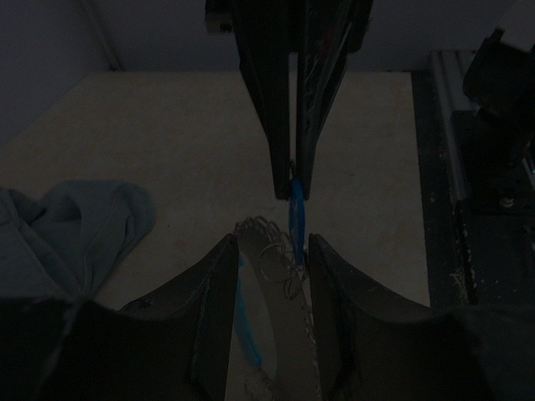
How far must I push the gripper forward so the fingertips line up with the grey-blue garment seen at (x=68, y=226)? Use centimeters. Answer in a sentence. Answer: I'd say 14.4 cm.
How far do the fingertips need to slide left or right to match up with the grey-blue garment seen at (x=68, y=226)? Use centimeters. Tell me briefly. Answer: 24.9 cm to the left or so.
